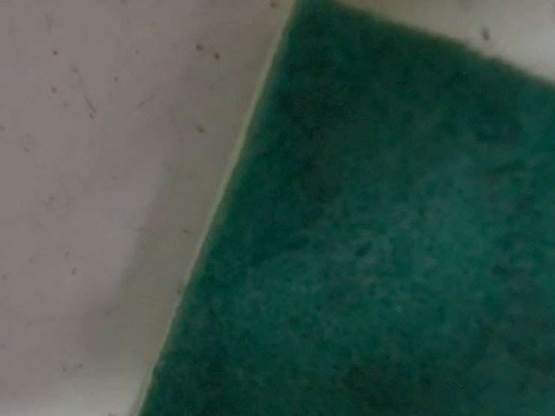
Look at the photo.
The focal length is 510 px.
[INFO] measured depth of the hidden dark green sponge at (409, 328): 9.3 cm
[INFO] measured depth of pixel (62, 347): 11.1 cm
[INFO] depth at pixel (72, 195): 10.7 cm
[INFO] pixel (122, 289) range from camera: 11.0 cm
